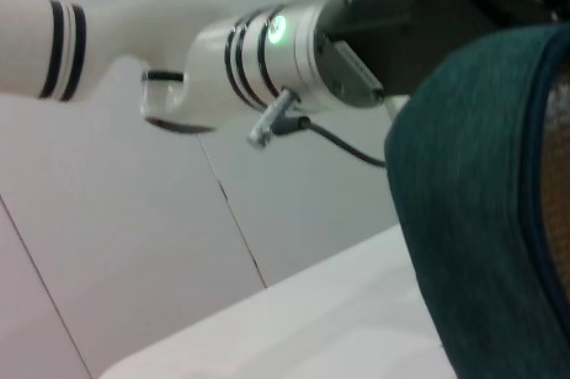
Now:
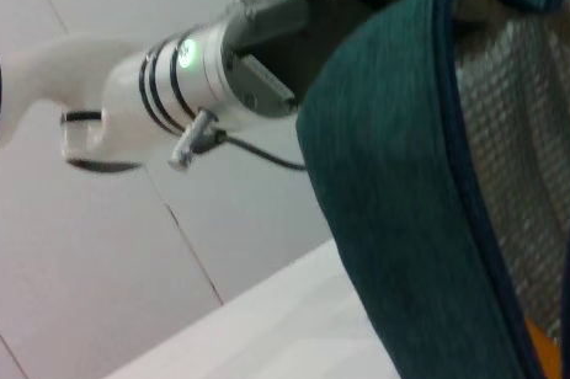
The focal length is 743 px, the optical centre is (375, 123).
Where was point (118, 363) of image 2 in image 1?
[160, 330]
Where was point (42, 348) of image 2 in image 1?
[88, 309]
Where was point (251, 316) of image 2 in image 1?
[306, 300]
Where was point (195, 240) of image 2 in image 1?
[244, 217]
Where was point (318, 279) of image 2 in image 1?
[375, 269]
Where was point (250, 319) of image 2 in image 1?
[305, 302]
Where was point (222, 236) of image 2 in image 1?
[270, 216]
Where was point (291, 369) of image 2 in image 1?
[348, 358]
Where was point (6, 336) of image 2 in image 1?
[55, 293]
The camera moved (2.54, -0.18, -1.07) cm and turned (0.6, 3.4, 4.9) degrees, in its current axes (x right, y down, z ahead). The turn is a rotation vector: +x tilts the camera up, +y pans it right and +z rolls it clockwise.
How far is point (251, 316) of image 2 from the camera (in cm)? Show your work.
Same point in image 1: (306, 300)
Lens distortion: small
Without the rotation = (306, 300) rotated by (-0.6, -3.4, -4.9) degrees = (277, 317)
Shift in x = 277 - 251 = 26 px
Pixels from centre = 277 - 375 = -98 px
Depth = (focal length * move right - pixels from centre * move ahead) / shift = (743 * 2.54 - (-98) * (-1.07)) / 26 = (1887.22 - 104.86) / 26 = 1782.36 / 26 = 68.6 cm
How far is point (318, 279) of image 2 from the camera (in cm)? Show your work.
Same point in image 1: (375, 269)
Lens distortion: small
Without the rotation = (375, 269) rotated by (-0.6, -3.4, -4.9) degrees = (344, 279)
Shift in x = 344 - 318 = 26 px
Pixels from centre = 344 - 375 = -31 px
Depth = (focal length * move right - pixels from centre * move ahead) / shift = (743 * 2.54 - (-31) * (-1.07)) / 26 = (1887.22 - 33.17) / 26 = 1854.05 / 26 = 71.3 cm
